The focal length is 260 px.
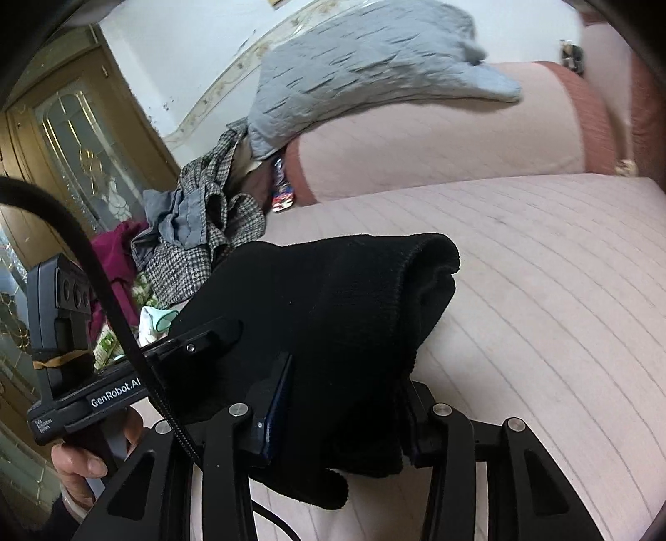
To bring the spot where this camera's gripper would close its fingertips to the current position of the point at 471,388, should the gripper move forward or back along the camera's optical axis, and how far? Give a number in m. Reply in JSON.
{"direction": "forward", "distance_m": 0.030}

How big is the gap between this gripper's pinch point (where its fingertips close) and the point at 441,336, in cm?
11.7

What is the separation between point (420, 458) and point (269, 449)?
1.87 inches

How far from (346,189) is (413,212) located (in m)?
0.244

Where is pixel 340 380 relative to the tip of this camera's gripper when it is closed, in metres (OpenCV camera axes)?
(0.002, 0.002, -0.020)

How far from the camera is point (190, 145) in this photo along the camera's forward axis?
1.045 m

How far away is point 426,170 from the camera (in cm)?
43.4

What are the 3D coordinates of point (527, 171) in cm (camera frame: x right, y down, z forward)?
(34.4, -21.8, 32.0)

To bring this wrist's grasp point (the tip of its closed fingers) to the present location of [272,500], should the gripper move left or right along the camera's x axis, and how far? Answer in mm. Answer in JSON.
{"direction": "left", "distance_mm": 51}

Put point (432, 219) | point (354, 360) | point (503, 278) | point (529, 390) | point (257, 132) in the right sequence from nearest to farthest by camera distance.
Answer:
point (354, 360) < point (529, 390) < point (503, 278) < point (432, 219) < point (257, 132)

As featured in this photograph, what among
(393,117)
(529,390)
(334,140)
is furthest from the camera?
(334,140)

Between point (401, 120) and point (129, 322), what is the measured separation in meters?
0.724

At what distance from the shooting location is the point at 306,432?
9.6cm

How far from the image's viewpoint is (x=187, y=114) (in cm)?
89.5

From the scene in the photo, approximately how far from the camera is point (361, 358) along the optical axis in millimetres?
110

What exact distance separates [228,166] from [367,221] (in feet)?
1.387

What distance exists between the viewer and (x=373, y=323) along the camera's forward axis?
0.373ft

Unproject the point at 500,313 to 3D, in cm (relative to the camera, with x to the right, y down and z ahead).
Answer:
(14.3, 1.7, 18.7)

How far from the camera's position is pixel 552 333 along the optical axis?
0.482 ft

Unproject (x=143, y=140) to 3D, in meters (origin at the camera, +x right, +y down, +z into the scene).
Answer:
(-0.989, -0.798, 0.874)

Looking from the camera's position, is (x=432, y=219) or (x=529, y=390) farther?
(x=432, y=219)

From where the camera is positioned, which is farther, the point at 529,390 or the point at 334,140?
the point at 334,140

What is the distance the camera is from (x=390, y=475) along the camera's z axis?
0.141m

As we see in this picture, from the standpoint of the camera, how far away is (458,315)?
0.684ft

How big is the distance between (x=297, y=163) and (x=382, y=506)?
67.7 cm

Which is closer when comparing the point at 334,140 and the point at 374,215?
the point at 374,215

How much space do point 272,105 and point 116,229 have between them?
0.529 m
